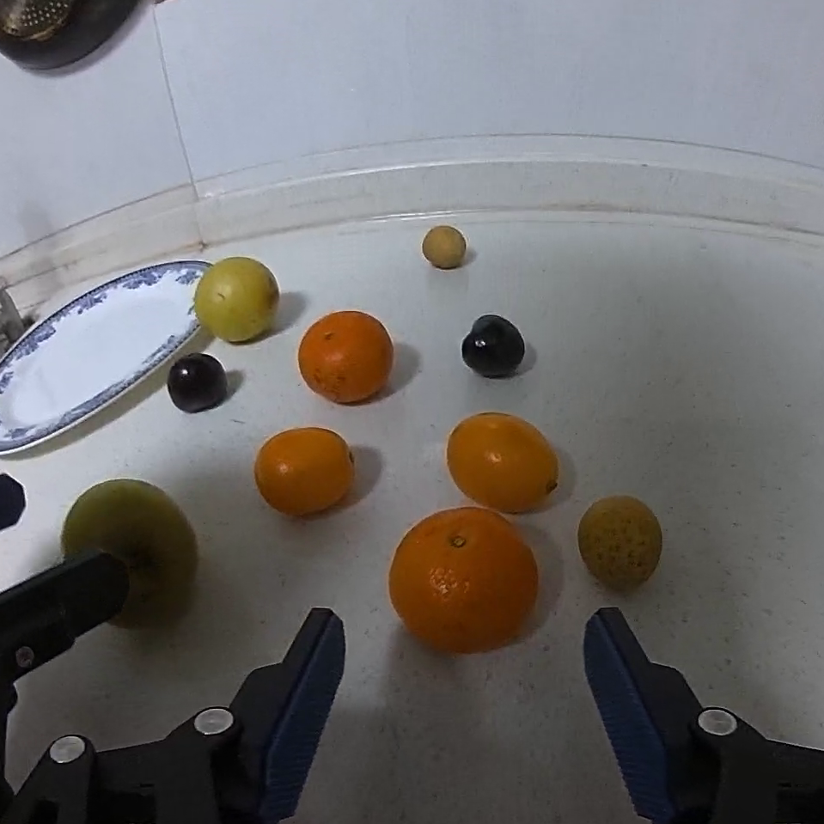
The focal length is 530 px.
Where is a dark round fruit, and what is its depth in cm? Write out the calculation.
Pixel: (491, 348)
Endpoints: (478, 373), (510, 322)
Size in the image = √((510 − 478)² + (373 − 322)²) = 60 px
True size ≈ 2.6 cm
Distance = focal length × true size ÷ size in the image = 530 × 2.6 ÷ 60 = 23.0 cm
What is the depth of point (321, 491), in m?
0.174
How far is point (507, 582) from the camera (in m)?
0.130
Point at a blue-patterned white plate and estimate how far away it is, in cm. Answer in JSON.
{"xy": [129, 325], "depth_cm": 31.2}
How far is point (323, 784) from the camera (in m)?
0.122
